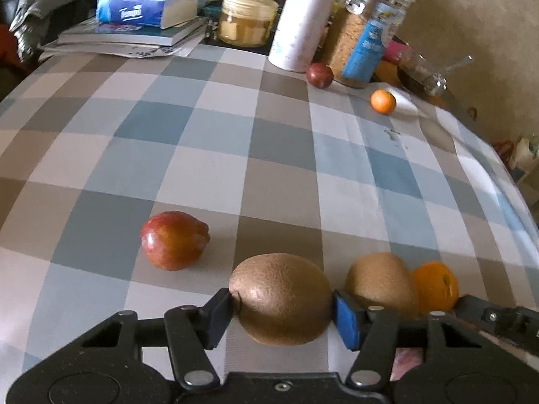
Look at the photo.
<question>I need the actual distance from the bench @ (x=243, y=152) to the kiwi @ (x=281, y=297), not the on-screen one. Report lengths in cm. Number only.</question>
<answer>15.8</answer>
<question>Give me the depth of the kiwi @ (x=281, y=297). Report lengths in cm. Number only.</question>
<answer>12.0</answer>
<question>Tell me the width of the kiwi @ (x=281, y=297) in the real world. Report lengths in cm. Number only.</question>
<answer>4.7</answer>
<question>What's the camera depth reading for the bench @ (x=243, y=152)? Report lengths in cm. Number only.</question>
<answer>24.0</answer>
